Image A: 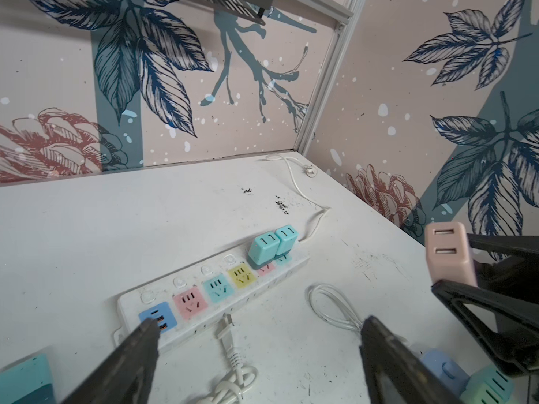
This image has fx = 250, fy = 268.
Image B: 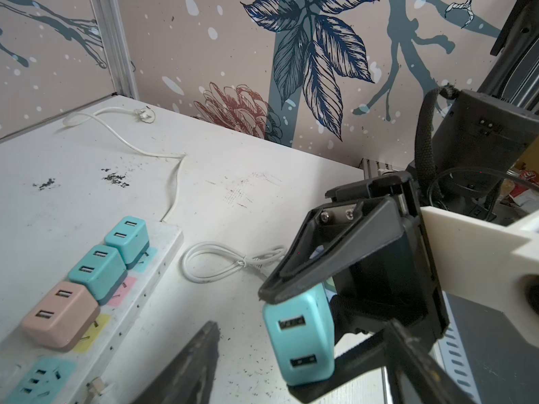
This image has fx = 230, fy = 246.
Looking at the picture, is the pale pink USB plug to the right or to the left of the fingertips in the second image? Left
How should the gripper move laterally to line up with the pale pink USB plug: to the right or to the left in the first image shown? Right
